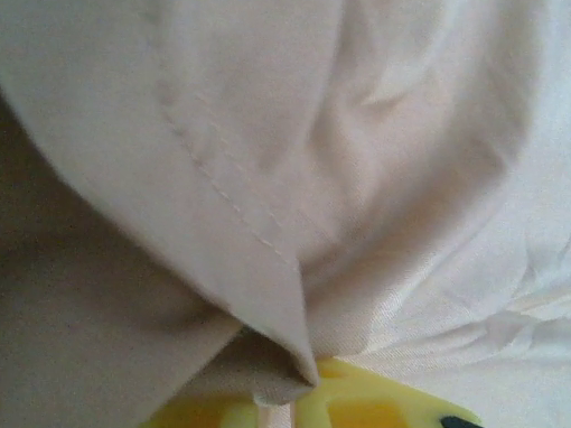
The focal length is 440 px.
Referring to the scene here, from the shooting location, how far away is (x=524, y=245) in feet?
0.482

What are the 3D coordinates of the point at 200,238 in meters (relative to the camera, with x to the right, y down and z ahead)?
(-0.015, 0.004, 0.077)

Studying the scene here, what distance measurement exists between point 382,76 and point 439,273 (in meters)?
0.055

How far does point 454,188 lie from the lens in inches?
4.64

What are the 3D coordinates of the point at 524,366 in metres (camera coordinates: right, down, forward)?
(0.087, 0.056, 0.164)

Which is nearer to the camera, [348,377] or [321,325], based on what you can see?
[348,377]

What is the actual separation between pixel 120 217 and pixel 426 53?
0.079m

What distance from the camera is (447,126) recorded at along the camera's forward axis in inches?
4.56

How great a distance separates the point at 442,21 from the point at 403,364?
0.089 meters

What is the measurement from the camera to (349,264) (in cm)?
10.4

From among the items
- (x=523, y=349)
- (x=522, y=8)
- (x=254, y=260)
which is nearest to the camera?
(x=254, y=260)

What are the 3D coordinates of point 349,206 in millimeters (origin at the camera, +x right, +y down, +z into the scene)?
(15, -2, 101)

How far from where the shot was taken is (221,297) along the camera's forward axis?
7.7cm

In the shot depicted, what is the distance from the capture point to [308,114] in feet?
0.289

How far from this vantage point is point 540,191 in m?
0.148

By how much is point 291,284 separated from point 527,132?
8.9cm

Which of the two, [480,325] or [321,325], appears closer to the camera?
[321,325]

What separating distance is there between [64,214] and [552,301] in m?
0.168

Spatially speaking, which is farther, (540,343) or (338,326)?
(540,343)

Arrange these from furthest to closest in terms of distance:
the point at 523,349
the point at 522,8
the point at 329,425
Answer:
1. the point at 523,349
2. the point at 522,8
3. the point at 329,425

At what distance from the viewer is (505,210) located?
136 mm

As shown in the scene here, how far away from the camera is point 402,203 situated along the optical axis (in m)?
0.111

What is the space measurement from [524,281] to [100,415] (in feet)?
0.454
